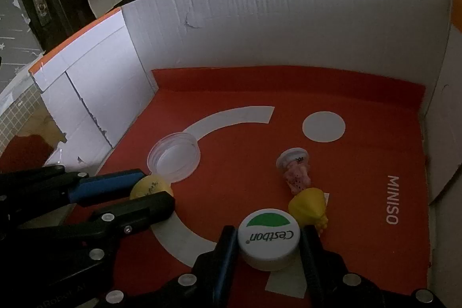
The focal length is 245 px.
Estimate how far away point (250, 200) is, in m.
0.15
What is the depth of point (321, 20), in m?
0.15
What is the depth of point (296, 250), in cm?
11.4
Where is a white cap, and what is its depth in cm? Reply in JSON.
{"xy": [268, 243], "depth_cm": 11.2}
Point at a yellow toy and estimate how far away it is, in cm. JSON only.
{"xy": [308, 206], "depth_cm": 12.1}
